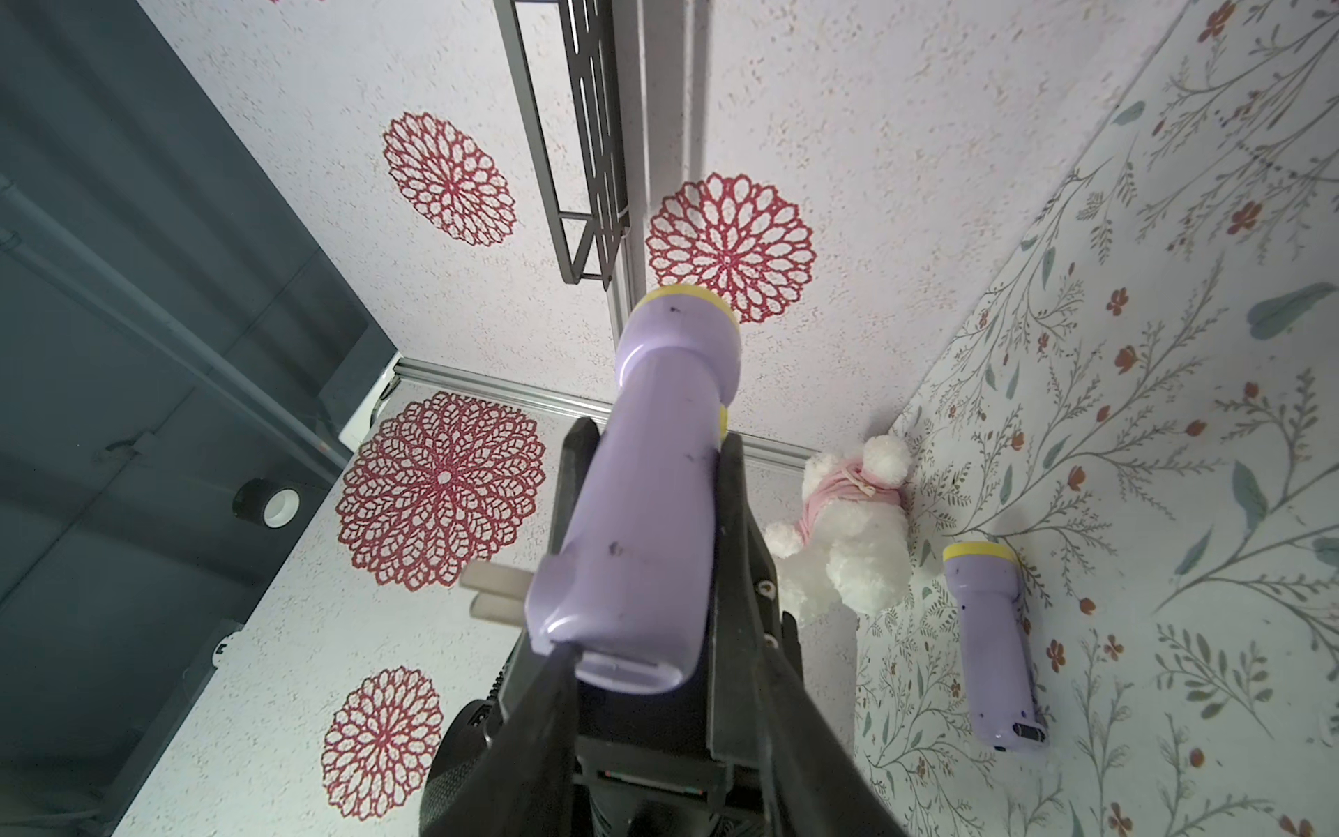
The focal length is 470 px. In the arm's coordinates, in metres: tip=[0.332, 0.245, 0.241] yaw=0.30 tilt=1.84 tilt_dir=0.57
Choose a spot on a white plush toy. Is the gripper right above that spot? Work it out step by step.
White plush toy: pixel (839, 556)
Where the gripper would land: (667, 677)
Offset right in the picture ≈ 0.254 m
Offset up in the picture ≈ 0.295 m
Picture right, in the arm's axes = (cos(yaw), sin(yaw)) = (cos(0.30), sin(0.30)) = (0.955, 0.296)
Picture up, in the arm's axes = (-sin(yaw), cos(yaw)) = (-0.296, 0.955)
Move = offset right × picture right + offset up × picture up = 0.254 × (0.955, 0.296) + 0.295 × (-0.296, 0.955) = (0.155, 0.357) m
Goal = tip + move = (0.332, 0.245) + (0.155, 0.357) = (0.487, 0.602) m
Distance to move = √(0.155² + 0.357²) = 0.389 m
Lined up (within 0.02 m)? 0.389 ≥ 0.02, so no
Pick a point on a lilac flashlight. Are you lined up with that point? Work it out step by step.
Lilac flashlight: pixel (983, 579)
Where the gripper would land: (667, 677)
Offset right in the picture ≈ 0.200 m
Offset up in the picture ≈ 0.207 m
Picture right, in the arm's axes = (cos(yaw), sin(yaw)) = (cos(0.30), sin(0.30)) = (0.955, 0.296)
Picture up, in the arm's axes = (-sin(yaw), cos(yaw)) = (-0.296, 0.955)
Move = offset right × picture right + offset up × picture up = 0.200 × (0.955, 0.296) + 0.207 × (-0.296, 0.955) = (0.130, 0.257) m
Goal = tip + move = (0.332, 0.245) + (0.130, 0.257) = (0.462, 0.502) m
Distance to move = √(0.130² + 0.257²) = 0.288 m
Lined up (within 0.02 m)? 0.288 ≥ 0.02, so no
